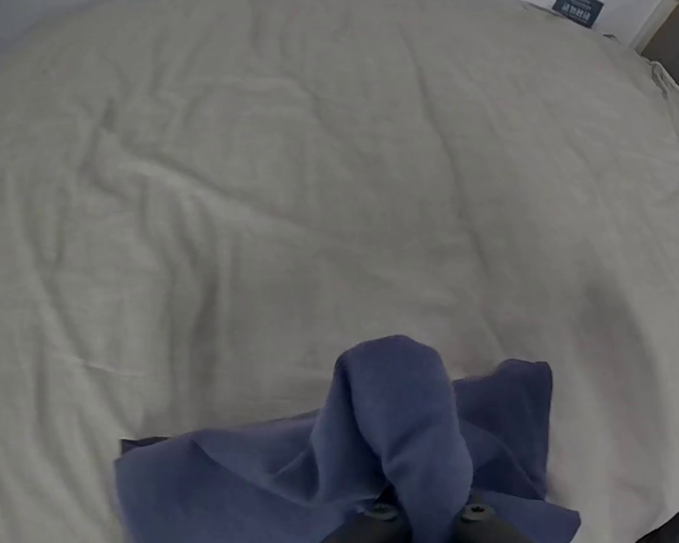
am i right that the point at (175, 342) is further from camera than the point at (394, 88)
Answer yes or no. no
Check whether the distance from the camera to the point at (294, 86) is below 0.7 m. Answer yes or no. yes
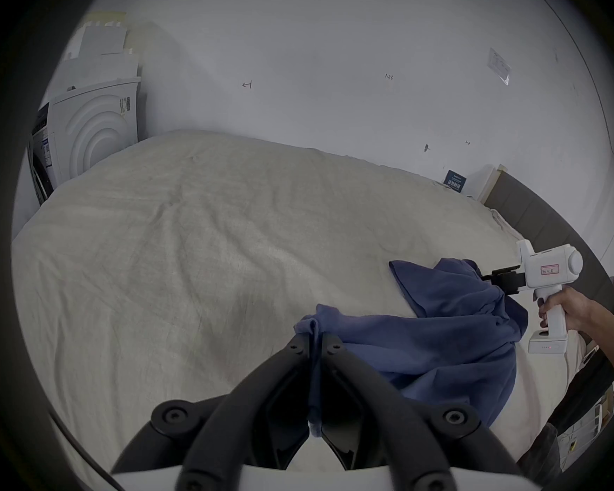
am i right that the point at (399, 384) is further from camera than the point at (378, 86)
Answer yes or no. no
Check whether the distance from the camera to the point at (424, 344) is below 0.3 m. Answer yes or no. yes
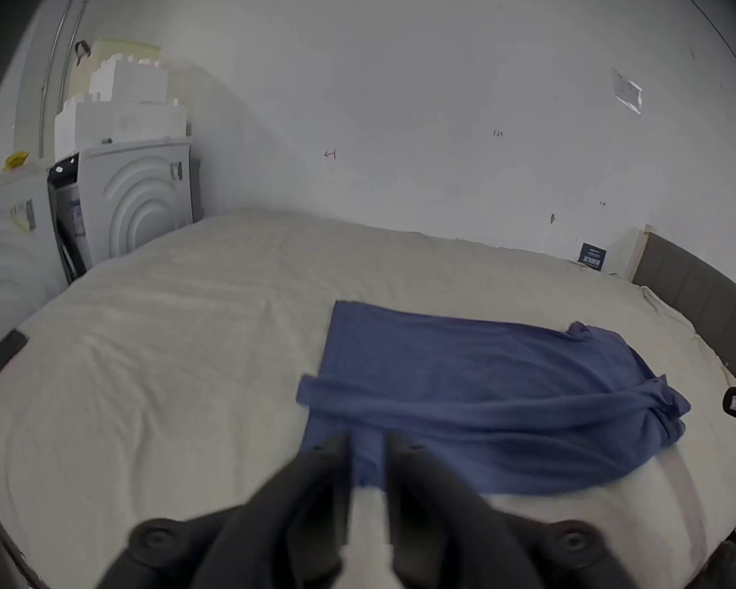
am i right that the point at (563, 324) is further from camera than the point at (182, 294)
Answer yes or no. yes
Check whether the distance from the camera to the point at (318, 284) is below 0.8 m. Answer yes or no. yes
